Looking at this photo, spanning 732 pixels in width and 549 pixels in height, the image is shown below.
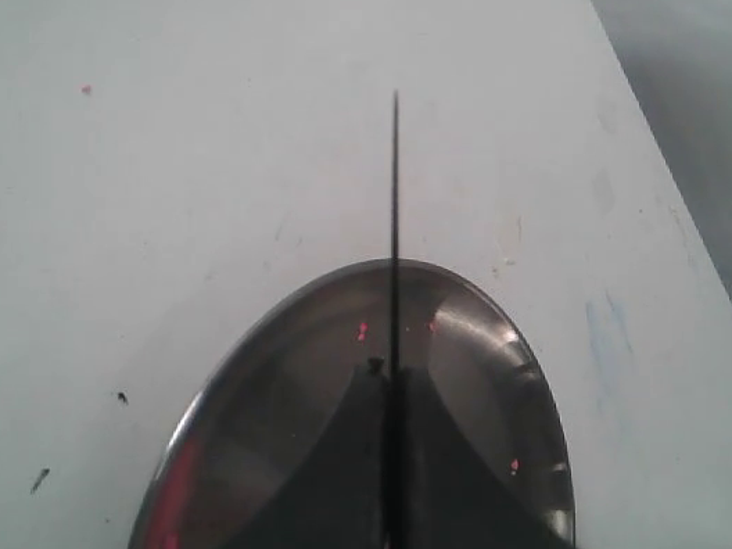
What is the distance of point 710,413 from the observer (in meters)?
0.602

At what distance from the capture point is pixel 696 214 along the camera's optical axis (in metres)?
0.689

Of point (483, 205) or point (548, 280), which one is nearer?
point (483, 205)

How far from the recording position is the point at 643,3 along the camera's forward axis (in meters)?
0.576

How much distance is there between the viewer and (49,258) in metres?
0.218

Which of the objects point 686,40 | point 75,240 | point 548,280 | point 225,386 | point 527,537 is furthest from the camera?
point 686,40

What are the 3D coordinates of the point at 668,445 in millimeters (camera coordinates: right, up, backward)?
(234, -132, -534)

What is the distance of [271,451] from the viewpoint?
0.270 m

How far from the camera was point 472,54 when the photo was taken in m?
0.403

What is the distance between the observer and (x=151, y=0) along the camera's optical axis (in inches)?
9.96

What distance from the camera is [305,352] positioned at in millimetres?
285

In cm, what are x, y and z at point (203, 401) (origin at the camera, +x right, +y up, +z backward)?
(-5.6, -4.4, -24.2)

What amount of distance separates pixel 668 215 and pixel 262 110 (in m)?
0.431

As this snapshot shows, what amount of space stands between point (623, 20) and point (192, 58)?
0.465 meters

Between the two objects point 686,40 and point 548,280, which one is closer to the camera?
point 548,280

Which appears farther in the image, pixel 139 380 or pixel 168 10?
pixel 168 10

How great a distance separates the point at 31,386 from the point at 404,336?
162 mm

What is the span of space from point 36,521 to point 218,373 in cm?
6.8

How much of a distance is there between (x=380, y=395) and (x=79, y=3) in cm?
19.8

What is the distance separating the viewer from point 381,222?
33.1 cm

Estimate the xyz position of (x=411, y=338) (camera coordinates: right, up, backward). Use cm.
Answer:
(2.2, -3.1, -33.0)

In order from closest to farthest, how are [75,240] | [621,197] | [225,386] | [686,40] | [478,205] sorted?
[75,240]
[225,386]
[478,205]
[621,197]
[686,40]

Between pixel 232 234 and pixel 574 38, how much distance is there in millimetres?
354
